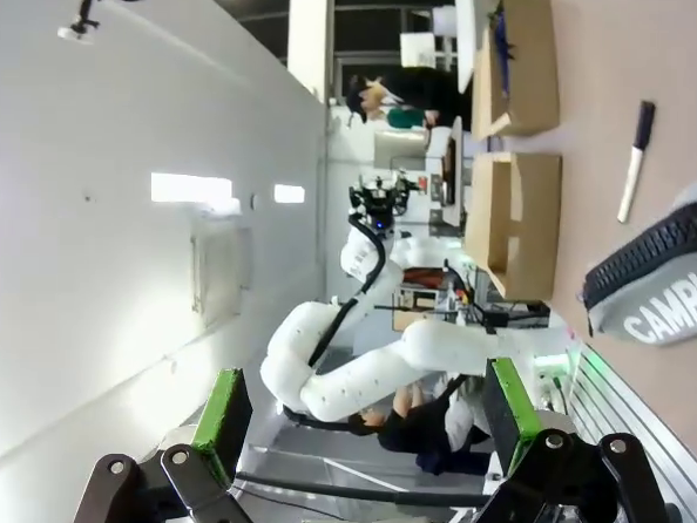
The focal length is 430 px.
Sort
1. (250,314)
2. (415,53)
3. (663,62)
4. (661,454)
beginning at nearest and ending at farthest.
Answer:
(663,62) → (661,454) → (250,314) → (415,53)

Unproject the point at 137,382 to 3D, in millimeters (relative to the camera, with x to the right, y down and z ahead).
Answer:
(-1230, 711, 2240)

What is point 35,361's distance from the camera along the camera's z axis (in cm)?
151.1

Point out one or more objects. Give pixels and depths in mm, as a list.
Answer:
- grey case [668, 284]: 249 mm
- marker [635, 163]: 367 mm

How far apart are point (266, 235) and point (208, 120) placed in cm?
148.3

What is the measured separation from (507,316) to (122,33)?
2.681m

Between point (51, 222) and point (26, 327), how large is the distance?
0.484 metres

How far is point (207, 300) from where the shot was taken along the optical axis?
3.042 m

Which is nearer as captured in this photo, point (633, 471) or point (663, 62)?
point (633, 471)

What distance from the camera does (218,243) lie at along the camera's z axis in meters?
3.187

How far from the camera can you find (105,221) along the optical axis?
6.462 feet

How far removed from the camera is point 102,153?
1900 mm

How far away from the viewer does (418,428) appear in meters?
2.718

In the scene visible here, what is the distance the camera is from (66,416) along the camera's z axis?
5.459 ft

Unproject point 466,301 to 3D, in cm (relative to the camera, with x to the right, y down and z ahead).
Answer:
(69.1, 23.6, 244.9)

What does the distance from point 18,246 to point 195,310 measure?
5.040 feet

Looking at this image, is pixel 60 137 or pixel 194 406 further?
pixel 194 406

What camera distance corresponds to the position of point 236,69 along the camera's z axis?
3.272 m
